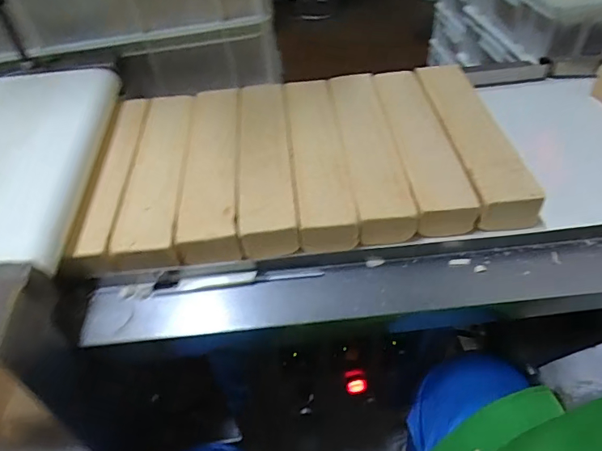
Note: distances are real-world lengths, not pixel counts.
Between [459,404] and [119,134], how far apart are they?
660 millimetres

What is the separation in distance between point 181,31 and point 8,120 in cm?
33.5

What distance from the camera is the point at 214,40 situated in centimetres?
83.3

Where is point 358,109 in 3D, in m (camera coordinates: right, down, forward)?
(0.094, -0.189, 0.742)

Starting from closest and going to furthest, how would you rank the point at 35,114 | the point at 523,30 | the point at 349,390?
the point at 35,114 → the point at 349,390 → the point at 523,30

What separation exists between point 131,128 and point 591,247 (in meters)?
0.673

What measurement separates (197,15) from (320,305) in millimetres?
559

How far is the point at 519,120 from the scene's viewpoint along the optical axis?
85.5cm

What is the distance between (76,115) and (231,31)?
12.23 inches

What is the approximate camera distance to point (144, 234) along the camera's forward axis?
554 millimetres

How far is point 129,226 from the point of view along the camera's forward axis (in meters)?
0.559

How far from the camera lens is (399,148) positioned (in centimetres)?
66.3

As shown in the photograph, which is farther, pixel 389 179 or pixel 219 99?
pixel 219 99

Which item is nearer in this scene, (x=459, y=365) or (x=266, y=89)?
(x=459, y=365)

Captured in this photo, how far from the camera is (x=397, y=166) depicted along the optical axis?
0.631 metres

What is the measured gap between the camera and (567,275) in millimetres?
545

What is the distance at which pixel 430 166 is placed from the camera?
24.46 inches

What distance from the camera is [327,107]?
74.6 centimetres

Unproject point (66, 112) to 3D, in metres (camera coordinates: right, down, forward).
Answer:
(-0.348, -0.168, 0.677)

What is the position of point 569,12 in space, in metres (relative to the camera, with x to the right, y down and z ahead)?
(0.549, -0.437, 0.933)

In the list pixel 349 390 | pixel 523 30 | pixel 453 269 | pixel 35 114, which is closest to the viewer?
pixel 453 269

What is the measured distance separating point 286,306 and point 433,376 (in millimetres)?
312
